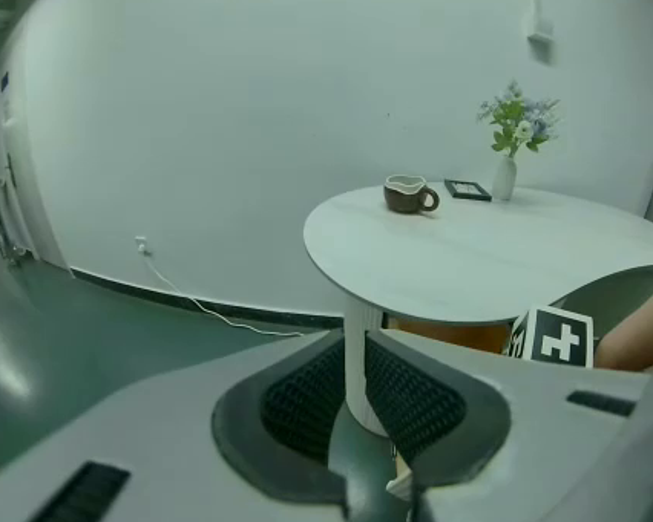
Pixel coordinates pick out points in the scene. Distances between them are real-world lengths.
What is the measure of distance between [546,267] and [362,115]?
2.103 feet

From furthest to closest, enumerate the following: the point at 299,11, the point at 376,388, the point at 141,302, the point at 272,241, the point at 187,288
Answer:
the point at 141,302, the point at 187,288, the point at 272,241, the point at 299,11, the point at 376,388

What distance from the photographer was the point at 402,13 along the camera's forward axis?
0.42 m

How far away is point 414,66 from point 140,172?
3.938 ft

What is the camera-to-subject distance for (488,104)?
1.363 ft

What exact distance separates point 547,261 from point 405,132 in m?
0.56

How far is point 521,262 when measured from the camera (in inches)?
11.96

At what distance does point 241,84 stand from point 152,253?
3.239ft

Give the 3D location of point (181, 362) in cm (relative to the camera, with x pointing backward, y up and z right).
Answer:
(-101.7, -50.0, -69.2)

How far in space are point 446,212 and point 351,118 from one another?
427 millimetres

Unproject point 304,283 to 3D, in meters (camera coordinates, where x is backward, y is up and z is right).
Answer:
(-1.051, -0.104, -0.100)

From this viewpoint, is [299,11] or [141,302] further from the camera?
[141,302]

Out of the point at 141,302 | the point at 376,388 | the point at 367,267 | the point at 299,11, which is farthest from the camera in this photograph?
the point at 141,302

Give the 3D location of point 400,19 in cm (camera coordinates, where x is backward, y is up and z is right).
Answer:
(-43.9, 71.7, 20.9)

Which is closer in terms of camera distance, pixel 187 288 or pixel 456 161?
pixel 456 161

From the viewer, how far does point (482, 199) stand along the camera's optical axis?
21.37 inches

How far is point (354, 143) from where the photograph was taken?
2.238 ft

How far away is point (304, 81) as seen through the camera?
1.954 feet

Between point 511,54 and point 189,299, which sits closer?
point 511,54

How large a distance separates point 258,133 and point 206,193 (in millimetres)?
344

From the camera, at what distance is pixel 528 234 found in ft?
1.23

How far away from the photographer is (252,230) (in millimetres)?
934

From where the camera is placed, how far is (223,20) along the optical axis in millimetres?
499
